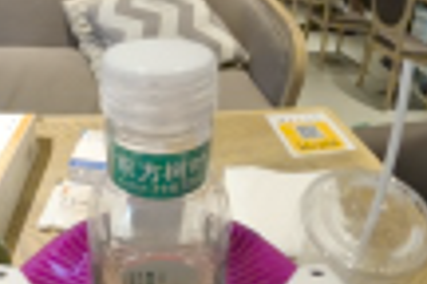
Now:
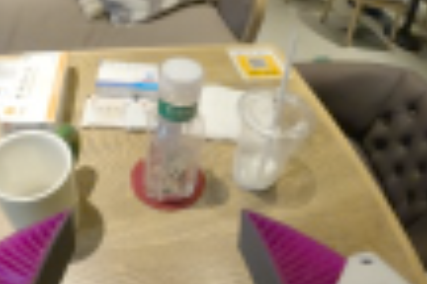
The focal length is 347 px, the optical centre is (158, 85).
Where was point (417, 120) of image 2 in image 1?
out of view
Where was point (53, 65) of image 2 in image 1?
[7, 131]
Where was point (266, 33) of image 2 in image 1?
[306, 98]
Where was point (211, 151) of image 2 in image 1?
hidden
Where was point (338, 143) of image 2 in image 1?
out of view
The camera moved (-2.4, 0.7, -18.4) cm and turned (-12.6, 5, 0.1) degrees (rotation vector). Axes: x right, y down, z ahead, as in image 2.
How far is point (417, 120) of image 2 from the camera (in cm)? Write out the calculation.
Same point in image 1: out of view, so can't triangulate
Depth ≈ 66.7 cm
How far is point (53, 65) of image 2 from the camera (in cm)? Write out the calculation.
Same point in image 1: (7, 131)
Lens distortion: too large to triangulate
Depth ≈ 49.3 cm
